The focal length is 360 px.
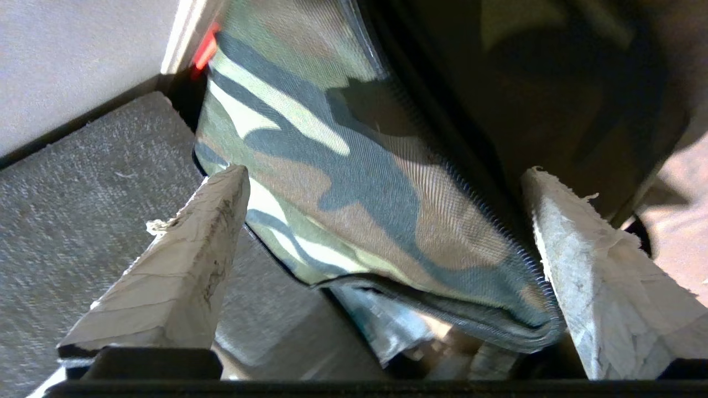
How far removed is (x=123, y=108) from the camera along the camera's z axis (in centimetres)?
57.0

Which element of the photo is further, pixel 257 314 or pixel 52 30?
pixel 257 314

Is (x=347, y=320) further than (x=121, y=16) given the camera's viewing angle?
Yes

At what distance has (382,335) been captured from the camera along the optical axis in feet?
2.646

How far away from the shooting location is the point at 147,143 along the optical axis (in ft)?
1.924

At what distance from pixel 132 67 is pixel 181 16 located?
12.8cm

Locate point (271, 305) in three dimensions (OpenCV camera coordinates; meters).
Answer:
(-0.173, 0.216, 0.730)

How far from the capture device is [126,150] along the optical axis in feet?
1.868

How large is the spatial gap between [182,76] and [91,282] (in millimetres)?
371

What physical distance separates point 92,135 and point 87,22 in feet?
0.969

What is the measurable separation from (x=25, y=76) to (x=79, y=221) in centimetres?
27.1

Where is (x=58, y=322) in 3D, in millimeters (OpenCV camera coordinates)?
(-436, 179, 518)

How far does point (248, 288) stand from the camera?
0.704 m

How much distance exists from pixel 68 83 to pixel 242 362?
1.784 feet

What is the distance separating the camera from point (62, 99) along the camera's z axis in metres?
0.441

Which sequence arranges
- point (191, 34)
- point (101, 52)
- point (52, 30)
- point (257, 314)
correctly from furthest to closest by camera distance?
point (257, 314) > point (191, 34) > point (101, 52) > point (52, 30)

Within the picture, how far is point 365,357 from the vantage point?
0.860 metres

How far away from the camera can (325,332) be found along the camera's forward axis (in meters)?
0.800

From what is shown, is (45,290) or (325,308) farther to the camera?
(325,308)

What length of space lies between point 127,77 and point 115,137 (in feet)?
0.339

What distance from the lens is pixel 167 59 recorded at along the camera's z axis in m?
0.541

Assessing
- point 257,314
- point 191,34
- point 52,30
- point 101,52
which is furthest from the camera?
point 257,314

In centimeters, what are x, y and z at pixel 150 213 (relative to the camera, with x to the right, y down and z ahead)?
(-33.7, 2.2, 58.5)
